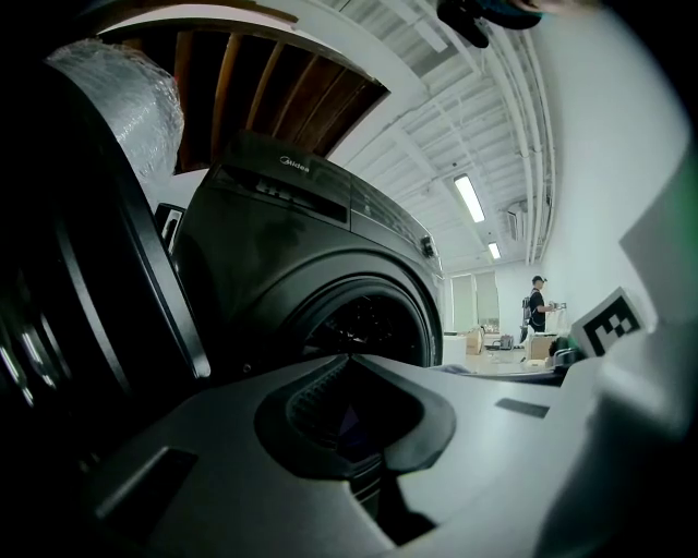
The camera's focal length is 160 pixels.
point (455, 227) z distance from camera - 3130 millimeters
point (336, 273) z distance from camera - 226 millimeters
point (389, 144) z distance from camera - 1673 millimeters
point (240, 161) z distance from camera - 165 millimeters
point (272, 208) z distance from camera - 180 millimeters
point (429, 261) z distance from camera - 405 millimeters
